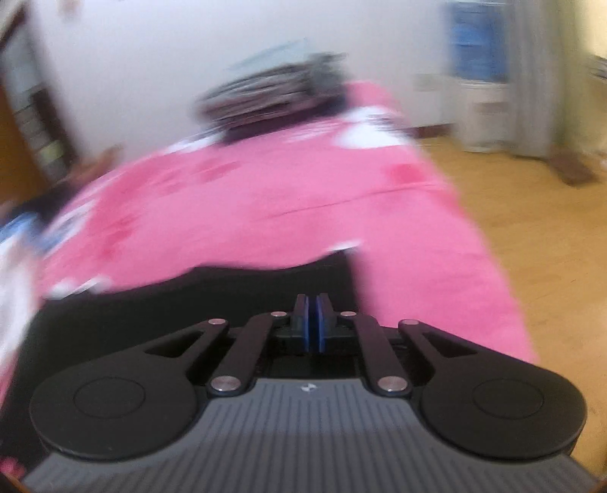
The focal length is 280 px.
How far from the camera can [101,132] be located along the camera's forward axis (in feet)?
4.793

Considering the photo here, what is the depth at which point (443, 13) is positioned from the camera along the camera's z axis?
0.916 meters

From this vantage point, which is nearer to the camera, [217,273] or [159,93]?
[217,273]

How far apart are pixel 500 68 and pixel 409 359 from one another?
1374mm

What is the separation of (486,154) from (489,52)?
1.655 feet

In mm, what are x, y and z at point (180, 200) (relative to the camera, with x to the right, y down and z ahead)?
(-172, -56, 352)

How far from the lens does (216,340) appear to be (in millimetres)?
77

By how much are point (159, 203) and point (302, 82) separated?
280mm

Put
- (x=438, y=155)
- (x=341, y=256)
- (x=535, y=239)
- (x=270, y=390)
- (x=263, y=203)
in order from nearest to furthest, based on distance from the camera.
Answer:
(x=270, y=390) → (x=341, y=256) → (x=263, y=203) → (x=535, y=239) → (x=438, y=155)

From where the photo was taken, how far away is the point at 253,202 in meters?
0.282

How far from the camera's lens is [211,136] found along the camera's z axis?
1.804 ft

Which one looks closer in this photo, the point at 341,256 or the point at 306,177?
the point at 341,256

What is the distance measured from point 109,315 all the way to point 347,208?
22.1 cm

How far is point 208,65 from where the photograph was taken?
1202mm

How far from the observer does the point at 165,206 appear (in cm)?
35.4

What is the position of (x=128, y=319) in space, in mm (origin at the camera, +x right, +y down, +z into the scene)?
(-138, 59, 182)

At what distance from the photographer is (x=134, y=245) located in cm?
30.3

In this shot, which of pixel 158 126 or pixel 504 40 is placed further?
pixel 158 126

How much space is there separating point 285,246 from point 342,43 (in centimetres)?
132.6

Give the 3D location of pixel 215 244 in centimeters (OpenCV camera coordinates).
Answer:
(-8.4, 0.2, 24.7)

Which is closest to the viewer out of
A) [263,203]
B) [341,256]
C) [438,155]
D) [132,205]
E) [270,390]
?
[270,390]

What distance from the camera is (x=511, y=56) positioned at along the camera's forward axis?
77.9 centimetres

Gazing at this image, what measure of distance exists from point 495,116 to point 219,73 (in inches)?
53.80
